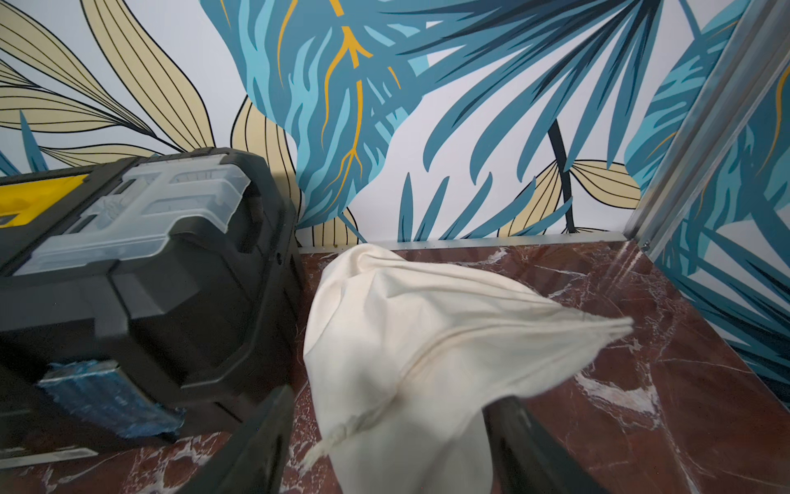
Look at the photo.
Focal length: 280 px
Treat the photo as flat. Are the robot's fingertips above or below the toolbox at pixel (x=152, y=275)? Below
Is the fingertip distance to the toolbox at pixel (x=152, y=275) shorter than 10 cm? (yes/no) No
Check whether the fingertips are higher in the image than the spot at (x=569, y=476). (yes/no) Yes
